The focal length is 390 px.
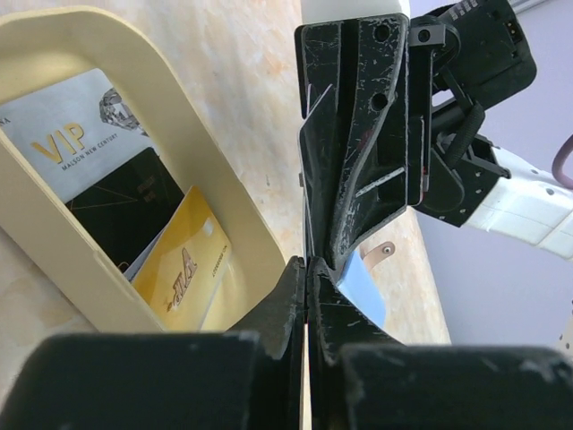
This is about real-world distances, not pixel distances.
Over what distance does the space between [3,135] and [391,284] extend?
51.6cm

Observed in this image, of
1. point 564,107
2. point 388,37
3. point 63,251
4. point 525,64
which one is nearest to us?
point 63,251

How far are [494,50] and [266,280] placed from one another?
0.21 metres

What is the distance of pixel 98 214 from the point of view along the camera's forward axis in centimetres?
18.1

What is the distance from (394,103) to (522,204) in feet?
0.56

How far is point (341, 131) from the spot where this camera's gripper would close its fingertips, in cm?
7.0

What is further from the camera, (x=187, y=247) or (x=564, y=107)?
(x=564, y=107)

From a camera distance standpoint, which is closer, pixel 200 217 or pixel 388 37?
pixel 388 37

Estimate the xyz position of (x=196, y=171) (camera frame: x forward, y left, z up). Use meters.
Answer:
(0.230, 0.053, 0.025)

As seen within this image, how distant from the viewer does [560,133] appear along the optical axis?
2.548ft

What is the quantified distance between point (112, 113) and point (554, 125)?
2.904 feet

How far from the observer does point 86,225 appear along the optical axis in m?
0.17

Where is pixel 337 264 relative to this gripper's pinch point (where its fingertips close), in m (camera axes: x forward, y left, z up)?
(0.018, -0.015, -0.002)

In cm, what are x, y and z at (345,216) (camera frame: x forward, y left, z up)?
(16.6, -2.5, -0.1)

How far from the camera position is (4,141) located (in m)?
0.12

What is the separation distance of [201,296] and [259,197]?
0.12m

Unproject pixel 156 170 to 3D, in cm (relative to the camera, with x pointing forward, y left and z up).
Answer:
(21.8, 7.2, 2.5)

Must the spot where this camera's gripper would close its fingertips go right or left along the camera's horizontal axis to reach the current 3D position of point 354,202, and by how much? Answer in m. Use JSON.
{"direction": "right", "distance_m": 0.024}

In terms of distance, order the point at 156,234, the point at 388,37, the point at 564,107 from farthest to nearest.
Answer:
1. the point at 564,107
2. the point at 156,234
3. the point at 388,37

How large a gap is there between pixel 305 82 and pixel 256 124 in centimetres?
16.0

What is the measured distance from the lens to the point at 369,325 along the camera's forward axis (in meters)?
0.08

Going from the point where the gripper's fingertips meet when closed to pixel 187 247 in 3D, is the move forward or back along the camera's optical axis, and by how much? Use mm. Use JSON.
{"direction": "forward", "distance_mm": 63}

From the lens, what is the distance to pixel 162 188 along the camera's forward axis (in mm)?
219

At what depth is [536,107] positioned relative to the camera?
0.80 m

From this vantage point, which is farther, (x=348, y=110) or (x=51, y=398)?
(x=348, y=110)

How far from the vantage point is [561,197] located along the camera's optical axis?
29.4 cm

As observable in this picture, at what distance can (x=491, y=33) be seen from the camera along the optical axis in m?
0.23
